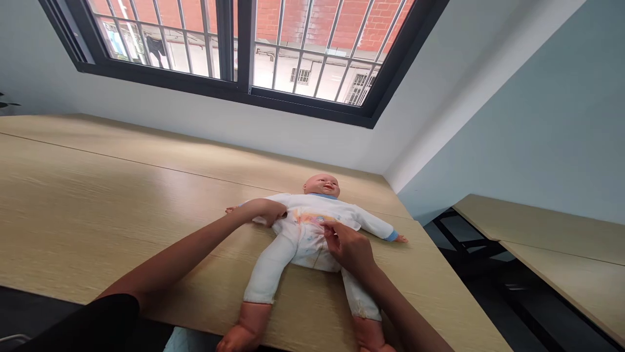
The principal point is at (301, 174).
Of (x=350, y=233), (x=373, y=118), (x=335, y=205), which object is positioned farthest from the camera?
(x=373, y=118)

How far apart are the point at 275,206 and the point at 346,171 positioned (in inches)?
22.16

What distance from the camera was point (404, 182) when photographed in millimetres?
692

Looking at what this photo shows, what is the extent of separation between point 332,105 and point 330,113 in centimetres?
4.1

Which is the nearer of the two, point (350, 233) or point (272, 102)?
point (350, 233)

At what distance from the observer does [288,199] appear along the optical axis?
0.450m

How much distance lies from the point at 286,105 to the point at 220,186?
1.874ft

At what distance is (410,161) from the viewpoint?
2.269ft

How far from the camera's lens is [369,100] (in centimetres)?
67.5

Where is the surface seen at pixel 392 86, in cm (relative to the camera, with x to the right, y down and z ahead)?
(35.0, -45.0, 61.5)

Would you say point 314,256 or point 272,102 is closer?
point 314,256

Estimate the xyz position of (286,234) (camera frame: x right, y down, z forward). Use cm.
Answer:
(-3.0, 16.3, 32.5)

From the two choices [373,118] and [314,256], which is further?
[373,118]

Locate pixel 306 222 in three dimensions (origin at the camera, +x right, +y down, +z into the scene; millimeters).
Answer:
(11, 141, 353)

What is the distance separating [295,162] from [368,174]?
421 millimetres

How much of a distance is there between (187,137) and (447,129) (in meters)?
1.112

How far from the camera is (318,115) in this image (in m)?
0.751

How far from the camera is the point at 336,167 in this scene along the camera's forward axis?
810 mm

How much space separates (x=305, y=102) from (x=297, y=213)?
657mm

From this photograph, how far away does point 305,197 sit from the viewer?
46.1 centimetres

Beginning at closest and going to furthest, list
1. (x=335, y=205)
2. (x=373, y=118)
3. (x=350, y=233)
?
1. (x=350, y=233)
2. (x=335, y=205)
3. (x=373, y=118)

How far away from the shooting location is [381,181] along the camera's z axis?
823 millimetres

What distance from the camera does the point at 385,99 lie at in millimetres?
653
